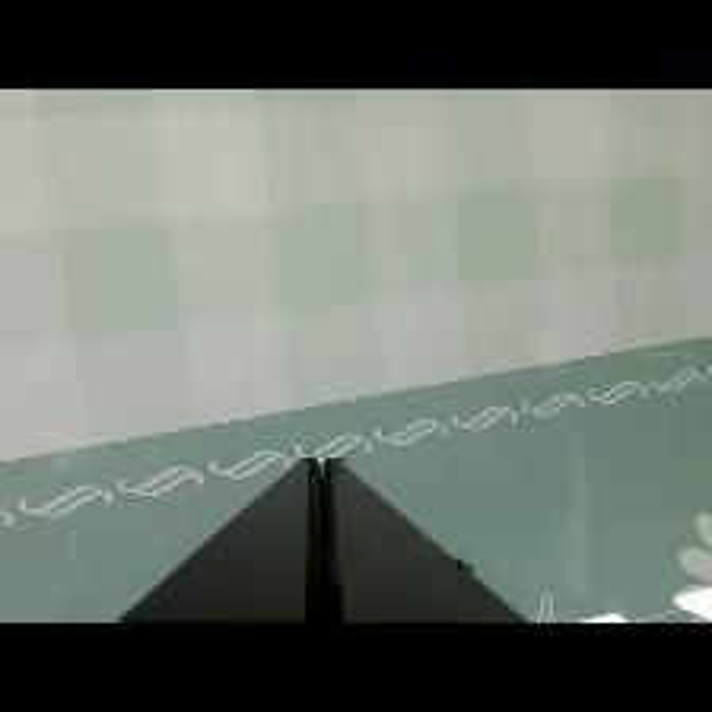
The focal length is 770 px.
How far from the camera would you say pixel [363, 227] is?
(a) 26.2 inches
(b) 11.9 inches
b
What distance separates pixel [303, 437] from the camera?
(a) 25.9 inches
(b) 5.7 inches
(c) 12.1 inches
c
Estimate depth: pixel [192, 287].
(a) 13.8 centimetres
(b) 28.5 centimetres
b
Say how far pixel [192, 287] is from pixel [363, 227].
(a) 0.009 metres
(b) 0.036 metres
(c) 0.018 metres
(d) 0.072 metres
d
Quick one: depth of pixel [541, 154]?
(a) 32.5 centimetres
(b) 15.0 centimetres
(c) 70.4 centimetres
a
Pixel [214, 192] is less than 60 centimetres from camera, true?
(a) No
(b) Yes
b
